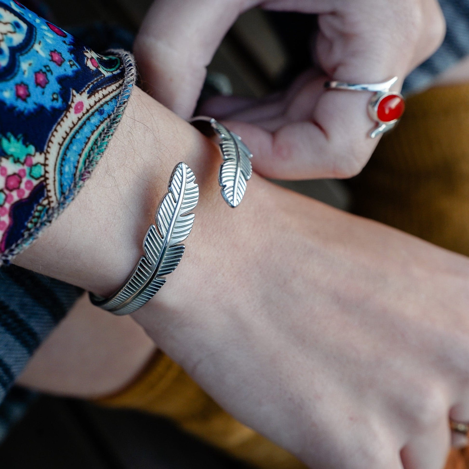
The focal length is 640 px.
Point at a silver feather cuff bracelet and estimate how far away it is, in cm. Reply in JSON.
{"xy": [158, 245], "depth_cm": 17.0}
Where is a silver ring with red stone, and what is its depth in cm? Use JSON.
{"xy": [378, 103], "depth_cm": 19.8}
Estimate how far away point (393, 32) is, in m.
0.200
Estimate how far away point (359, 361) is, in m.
0.205
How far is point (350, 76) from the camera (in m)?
0.201
